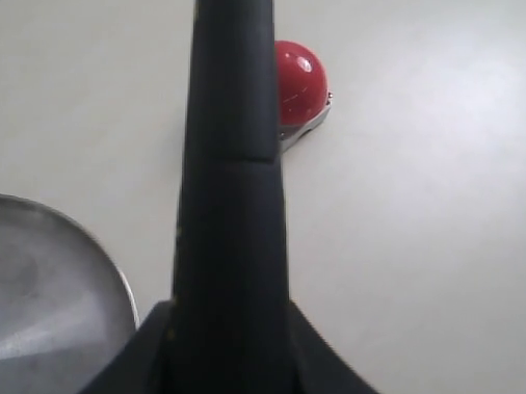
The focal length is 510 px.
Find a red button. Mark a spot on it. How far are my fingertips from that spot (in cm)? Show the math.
Where the fingertips would meet: at (229, 335), depth ≈ 12.0 cm
Red button: at (301, 76), depth ≈ 46.1 cm
Forward = object depth - fingertip depth = 46.1 - 12.0 = 34.1 cm
Right of the fingertips ≈ 7.0 cm
Down from the fingertips ≈ -14.3 cm
Total distance = √(forward² + right² + down²) = √(34.1² + 7.0² + (-14.3)²) = 37.6 cm
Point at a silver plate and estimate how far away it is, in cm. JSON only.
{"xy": [12, 308], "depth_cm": 38.7}
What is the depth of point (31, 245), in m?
0.41
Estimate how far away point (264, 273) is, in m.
0.09
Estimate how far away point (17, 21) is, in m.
0.54
